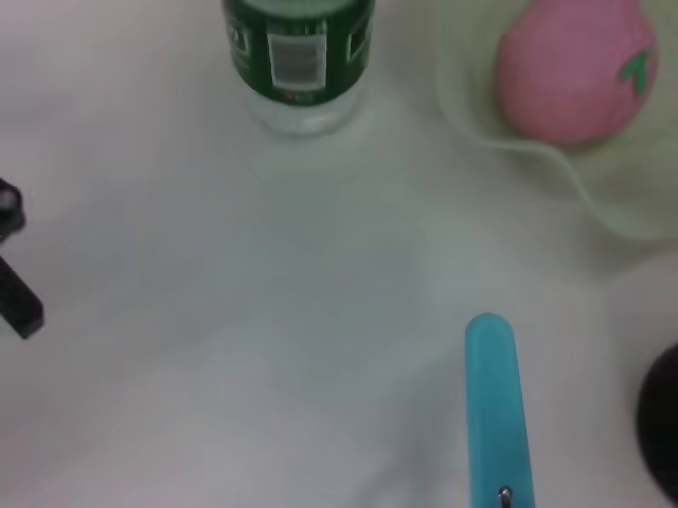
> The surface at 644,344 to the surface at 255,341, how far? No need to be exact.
Approximately 16 cm.
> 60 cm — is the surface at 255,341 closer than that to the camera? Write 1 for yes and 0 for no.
1
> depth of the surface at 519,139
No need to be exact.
Depth: 29 cm.
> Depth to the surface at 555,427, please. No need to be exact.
The camera is 26 cm from the surface at 555,427.
